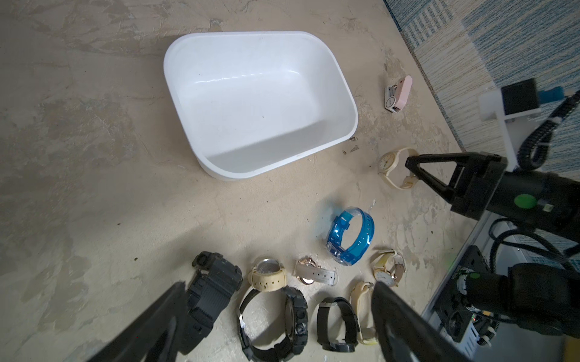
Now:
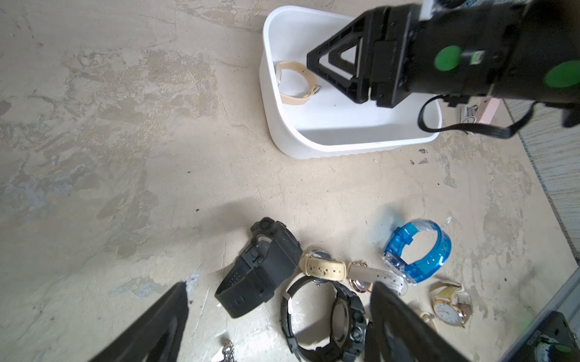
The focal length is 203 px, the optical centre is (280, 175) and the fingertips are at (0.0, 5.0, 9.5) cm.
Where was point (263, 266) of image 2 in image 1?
[199, 306]
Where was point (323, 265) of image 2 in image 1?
[263, 280]
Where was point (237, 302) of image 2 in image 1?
[185, 340]
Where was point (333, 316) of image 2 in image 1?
[286, 314]
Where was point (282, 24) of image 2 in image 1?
[188, 53]
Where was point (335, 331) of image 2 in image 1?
[287, 327]
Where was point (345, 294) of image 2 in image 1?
[289, 296]
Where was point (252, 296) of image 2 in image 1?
[192, 335]
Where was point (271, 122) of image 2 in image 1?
[197, 156]
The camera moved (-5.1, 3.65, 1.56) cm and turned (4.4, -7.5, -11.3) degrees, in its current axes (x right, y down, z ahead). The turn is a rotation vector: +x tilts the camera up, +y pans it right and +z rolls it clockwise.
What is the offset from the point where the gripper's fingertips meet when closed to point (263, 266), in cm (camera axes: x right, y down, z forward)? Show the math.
In image 1: (199, 306)
Lens distortion: small
With the camera's turn undone = (199, 306) rotated by (-4.4, 7.5, 11.3) degrees = (200, 305)
Disparity in x = 200 - 263 = -63 px
Pixels from centre = 200 - 280 = -80 px
Depth = (focal length × move right - pixels from centre × move ahead) / disparity = (203 × (-5.1) - (-80) × 1.56) / (-63) = (-1035.3 - (-124.8)) / (-63) = -910.5 / (-63) = 14.5 cm
Right of the camera ≈ -1.2 cm
Down from the camera ≈ 6.1 cm
From the fingertips = (right, down, depth) - fingertips = (-1.2, 6.1, 14.5) - (0.0, 5.0, 9.5) = (-1.2, 1.1, 5.0) cm
Between the fingers? no
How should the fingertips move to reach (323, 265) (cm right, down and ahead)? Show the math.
In image 1: (263, 280)
Lens distortion: small
With the camera's turn undone = (263, 280) rotated by (-4.4, 7.5, 11.3) degrees = (267, 296)
Disparity in x = 267 - 323 = -56 px
Pixels from centre = 267 - 280 = -13 px
Depth = (focal length × move right - pixels from centre × move ahead) / disparity = (203 × (-5.1) - (-13) × 1.56) / (-56) = (-1035.3 - (-20.28)) / (-56) = -1015.02 / (-56) = 18.1 cm
Right of the camera ≈ 3.9 cm
Down from the camera ≈ 7.6 cm
From the fingertips = (right, down, depth) - fingertips = (3.9, 7.6, 18.1) - (0.0, 5.0, 9.5) = (3.9, 2.6, 8.6) cm
Between the fingers? no
